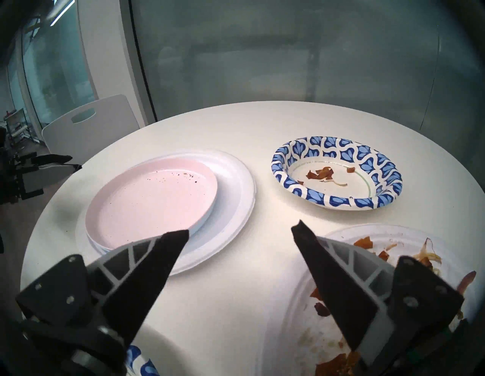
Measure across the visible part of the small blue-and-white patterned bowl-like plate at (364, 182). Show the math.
Actual size ≈ 17.2 cm
Edge pixels: (271, 162), (402, 184)
Size in pixels = √((402 − 271)² + (184 − 162)²) = 133 px
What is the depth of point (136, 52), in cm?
88.2
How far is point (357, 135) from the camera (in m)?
0.416
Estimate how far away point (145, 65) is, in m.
0.933
